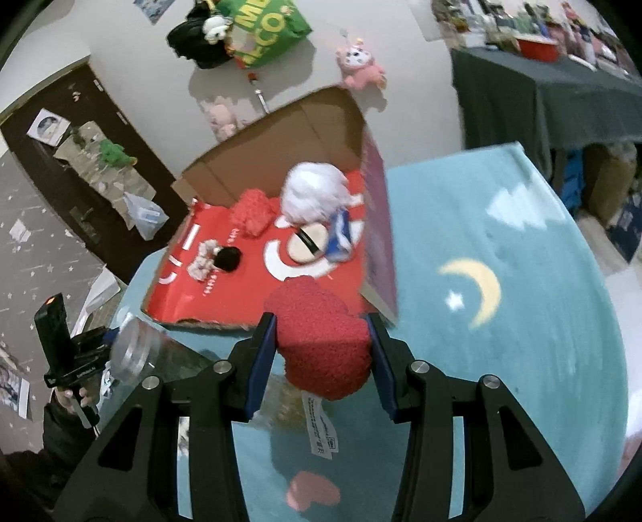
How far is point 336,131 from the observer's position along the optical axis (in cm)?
31.4

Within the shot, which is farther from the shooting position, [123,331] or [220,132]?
[220,132]

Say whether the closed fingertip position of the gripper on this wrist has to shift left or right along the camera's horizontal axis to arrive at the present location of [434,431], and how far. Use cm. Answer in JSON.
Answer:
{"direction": "right", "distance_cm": 2.8}

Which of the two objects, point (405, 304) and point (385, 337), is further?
point (405, 304)

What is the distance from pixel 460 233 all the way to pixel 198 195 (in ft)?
1.494

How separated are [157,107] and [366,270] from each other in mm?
1642

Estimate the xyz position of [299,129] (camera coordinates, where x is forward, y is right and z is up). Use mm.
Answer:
(323, -29, 181)

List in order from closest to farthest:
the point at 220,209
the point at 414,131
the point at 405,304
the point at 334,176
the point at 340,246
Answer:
the point at 405,304 < the point at 340,246 < the point at 334,176 < the point at 220,209 < the point at 414,131

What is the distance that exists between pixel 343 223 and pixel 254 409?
0.229 meters

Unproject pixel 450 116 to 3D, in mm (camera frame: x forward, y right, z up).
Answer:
(935, 634, 673)

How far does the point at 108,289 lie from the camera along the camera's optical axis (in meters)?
0.928

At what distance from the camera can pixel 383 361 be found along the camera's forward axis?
0.082m

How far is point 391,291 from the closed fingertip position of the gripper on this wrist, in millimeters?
83

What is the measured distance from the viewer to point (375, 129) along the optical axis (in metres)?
1.090

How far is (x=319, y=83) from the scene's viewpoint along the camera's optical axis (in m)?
0.945

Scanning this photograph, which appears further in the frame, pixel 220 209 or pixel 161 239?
pixel 161 239

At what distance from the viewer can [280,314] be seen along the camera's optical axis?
0.373 feet

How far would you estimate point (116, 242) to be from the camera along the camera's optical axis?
105.1 cm

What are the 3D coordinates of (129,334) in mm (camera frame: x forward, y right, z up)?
(139, -143, -59)

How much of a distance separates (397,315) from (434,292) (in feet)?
0.124

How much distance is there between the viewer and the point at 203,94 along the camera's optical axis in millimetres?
1018

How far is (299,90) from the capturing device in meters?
0.983

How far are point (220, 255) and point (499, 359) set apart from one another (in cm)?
33.8

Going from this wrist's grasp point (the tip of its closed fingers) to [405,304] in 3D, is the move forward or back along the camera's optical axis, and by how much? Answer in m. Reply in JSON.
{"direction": "forward", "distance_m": 0.069}

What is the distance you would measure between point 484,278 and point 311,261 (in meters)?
0.179

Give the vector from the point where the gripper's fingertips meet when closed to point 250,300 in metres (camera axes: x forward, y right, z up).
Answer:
(0.155, -0.082, -0.016)

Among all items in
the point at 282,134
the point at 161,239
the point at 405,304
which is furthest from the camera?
the point at 161,239
